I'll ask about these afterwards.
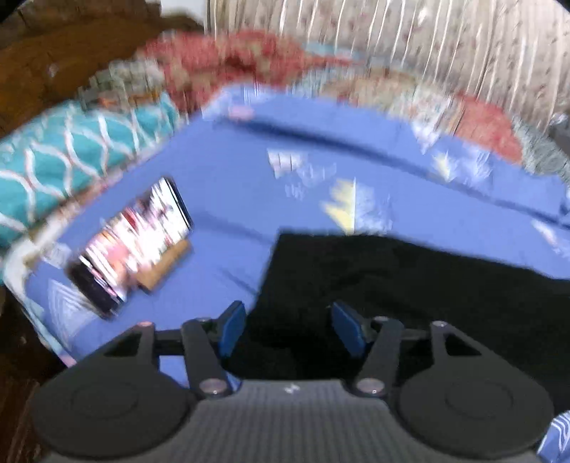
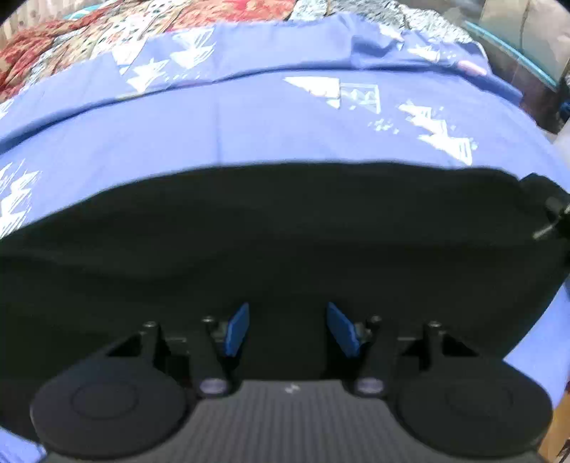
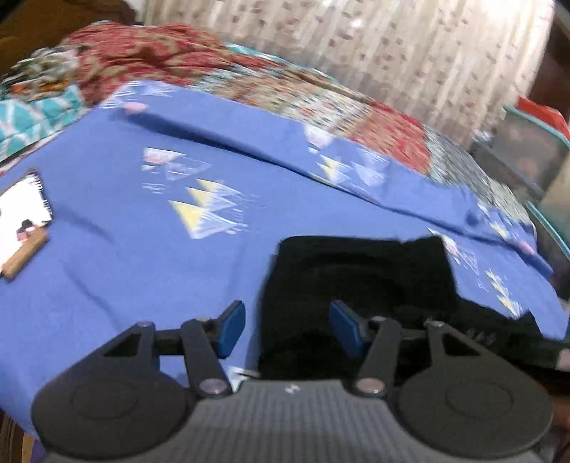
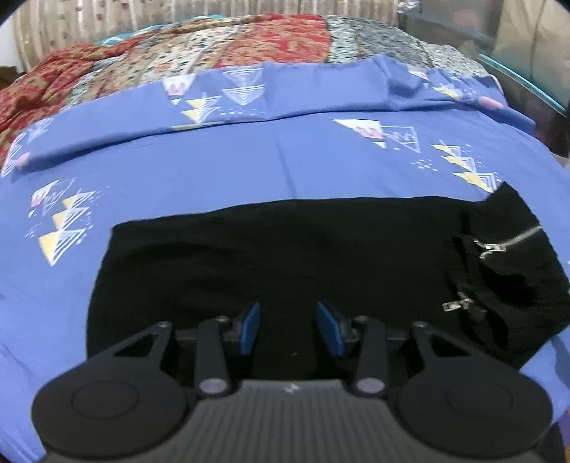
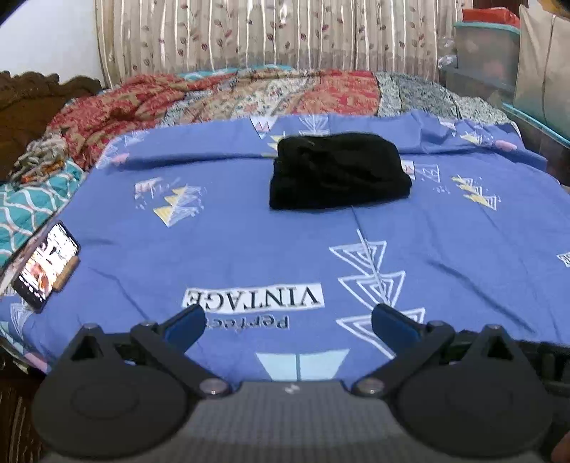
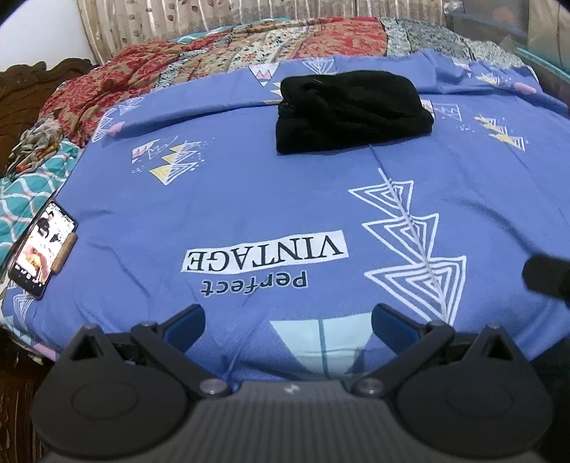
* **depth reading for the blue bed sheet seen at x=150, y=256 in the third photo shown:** 0.248 m
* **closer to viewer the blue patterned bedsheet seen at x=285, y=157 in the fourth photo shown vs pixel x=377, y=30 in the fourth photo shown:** The blue patterned bedsheet seen at x=285, y=157 in the fourth photo shown
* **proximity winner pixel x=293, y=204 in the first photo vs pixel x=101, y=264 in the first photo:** Pixel x=101, y=264 in the first photo
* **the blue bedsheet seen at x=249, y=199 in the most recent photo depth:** 0.315 m
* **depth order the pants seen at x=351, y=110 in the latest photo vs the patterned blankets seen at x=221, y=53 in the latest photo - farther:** The patterned blankets
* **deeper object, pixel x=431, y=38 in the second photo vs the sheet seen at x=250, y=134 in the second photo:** Pixel x=431, y=38 in the second photo
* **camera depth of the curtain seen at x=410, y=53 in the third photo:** 0.969 m
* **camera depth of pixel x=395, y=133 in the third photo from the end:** 0.387 m
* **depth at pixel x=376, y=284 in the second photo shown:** 0.160 m
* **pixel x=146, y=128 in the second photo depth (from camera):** 0.279 m
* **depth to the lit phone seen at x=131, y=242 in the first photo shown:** 0.236 m
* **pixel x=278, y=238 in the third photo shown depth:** 0.344 m
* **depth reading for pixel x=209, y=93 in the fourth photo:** 0.431 m
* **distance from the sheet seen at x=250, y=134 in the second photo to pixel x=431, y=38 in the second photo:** 0.545 m
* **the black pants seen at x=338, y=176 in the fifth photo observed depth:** 0.405 m
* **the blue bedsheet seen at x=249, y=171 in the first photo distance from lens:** 0.421 m
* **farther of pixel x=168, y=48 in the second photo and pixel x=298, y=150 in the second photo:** Pixel x=168, y=48 in the second photo
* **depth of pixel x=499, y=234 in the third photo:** 0.613 m
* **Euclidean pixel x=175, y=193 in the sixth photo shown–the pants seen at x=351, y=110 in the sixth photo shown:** 0.272 m
